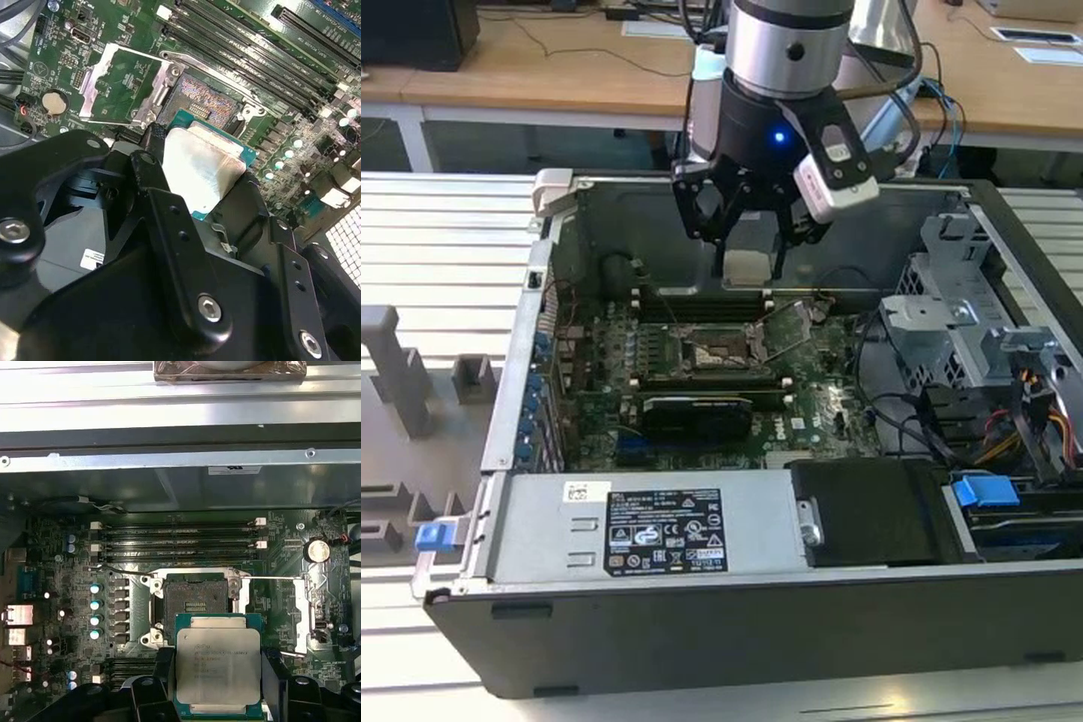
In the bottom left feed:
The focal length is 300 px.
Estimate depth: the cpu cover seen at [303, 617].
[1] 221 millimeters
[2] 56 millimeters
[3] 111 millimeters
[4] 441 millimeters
1
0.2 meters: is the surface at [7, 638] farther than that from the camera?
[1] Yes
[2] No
1
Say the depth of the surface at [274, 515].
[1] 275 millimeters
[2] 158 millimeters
1
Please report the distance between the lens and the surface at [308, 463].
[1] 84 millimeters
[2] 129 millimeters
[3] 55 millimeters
2
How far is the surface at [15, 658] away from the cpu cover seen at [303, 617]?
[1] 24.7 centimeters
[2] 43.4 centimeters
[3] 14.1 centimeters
1
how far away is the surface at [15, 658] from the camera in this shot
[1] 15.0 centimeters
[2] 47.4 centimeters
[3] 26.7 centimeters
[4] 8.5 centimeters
3
